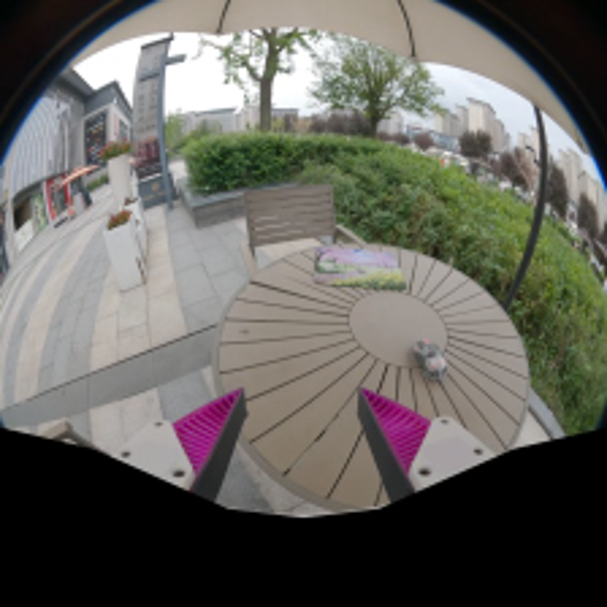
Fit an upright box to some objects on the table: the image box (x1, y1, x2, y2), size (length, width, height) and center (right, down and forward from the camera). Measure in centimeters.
gray toy car: [415, 339, 447, 379], [9.9, 5.3, 2.6], [26.3, 11.6, 43.9] cm

